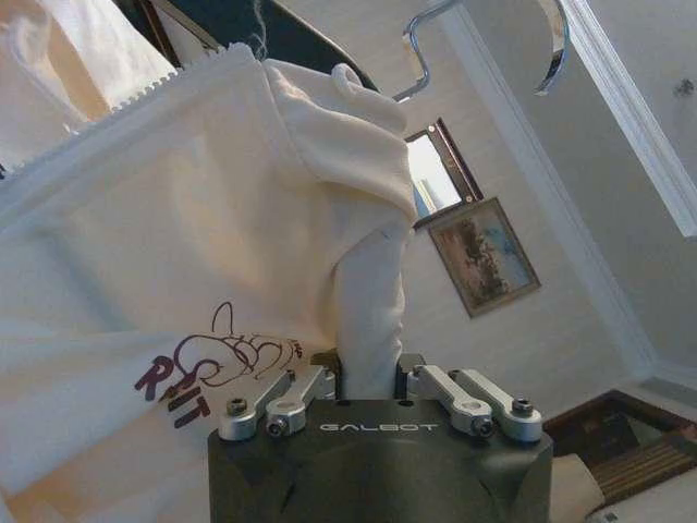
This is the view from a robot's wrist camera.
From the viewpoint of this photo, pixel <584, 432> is 315.4cm away.
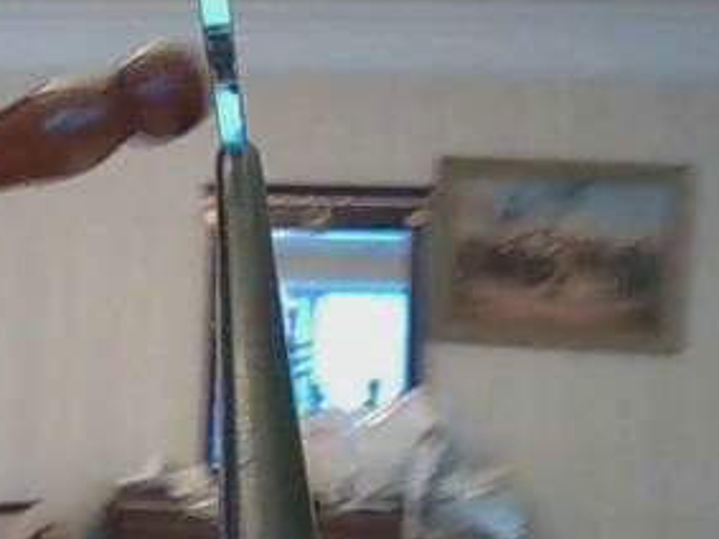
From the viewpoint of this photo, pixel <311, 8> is 348.5cm away.
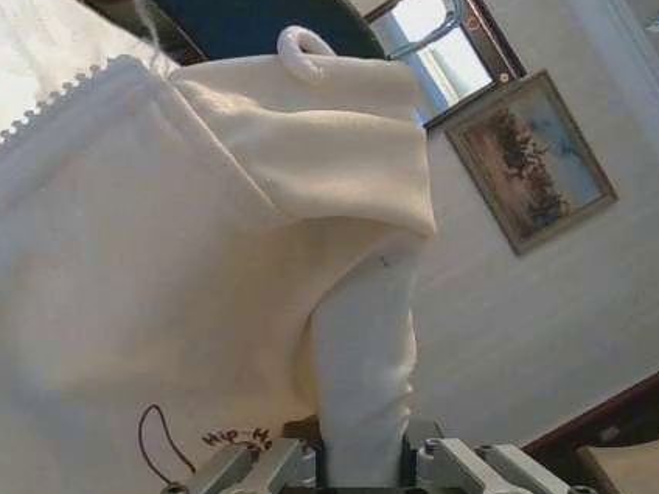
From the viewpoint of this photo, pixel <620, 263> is 336.8cm away.
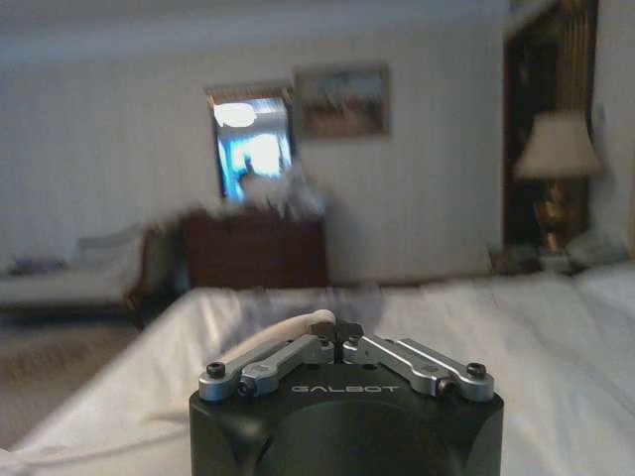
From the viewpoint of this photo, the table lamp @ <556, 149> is 201.5cm away.
